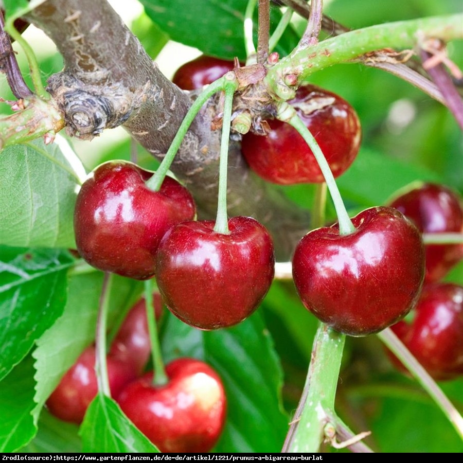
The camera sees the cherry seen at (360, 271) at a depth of 18.2 cm.
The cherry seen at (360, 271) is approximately 2.5 cm in width.
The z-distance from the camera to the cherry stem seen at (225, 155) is 18.0 cm.
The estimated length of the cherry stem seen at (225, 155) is 3.0 cm.
